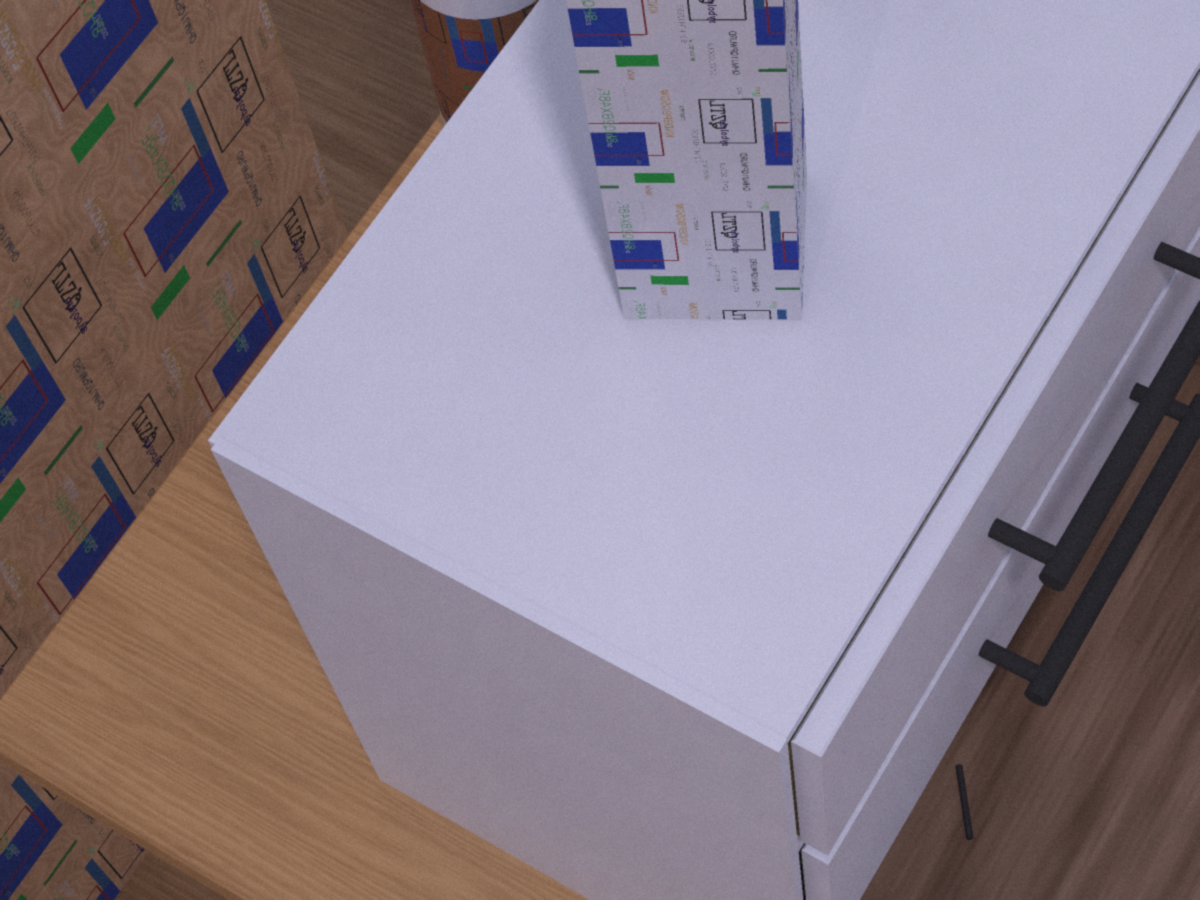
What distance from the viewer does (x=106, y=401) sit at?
1803 mm

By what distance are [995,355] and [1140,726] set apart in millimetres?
351

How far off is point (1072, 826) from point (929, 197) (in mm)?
372

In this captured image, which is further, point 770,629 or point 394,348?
point 394,348

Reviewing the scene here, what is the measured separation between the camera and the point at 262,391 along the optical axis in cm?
93.4

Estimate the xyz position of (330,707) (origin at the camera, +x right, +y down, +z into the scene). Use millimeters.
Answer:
(-137, 131, 1251)

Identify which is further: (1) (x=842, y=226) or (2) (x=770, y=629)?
(1) (x=842, y=226)

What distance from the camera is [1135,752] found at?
118.7cm

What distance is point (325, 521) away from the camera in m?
0.917

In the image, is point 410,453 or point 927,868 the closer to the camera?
point 410,453

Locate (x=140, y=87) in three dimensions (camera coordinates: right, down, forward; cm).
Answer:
(-31.1, -24.5, 166.4)

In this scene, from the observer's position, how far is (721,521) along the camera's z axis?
888 mm

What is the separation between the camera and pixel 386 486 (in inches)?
35.77

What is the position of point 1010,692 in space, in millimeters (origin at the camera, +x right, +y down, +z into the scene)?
(201, 119, 1208)

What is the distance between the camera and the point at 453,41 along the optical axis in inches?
50.25

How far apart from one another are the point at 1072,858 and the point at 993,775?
55 millimetres

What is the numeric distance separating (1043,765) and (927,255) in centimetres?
35.4

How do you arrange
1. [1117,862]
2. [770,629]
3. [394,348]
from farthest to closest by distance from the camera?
[1117,862], [394,348], [770,629]

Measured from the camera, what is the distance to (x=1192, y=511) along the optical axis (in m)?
1.244

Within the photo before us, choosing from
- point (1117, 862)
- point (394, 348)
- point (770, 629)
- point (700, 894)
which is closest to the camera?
point (770, 629)

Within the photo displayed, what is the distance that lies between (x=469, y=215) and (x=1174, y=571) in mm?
457

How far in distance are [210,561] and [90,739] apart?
0.112 meters

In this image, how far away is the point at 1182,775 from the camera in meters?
1.179
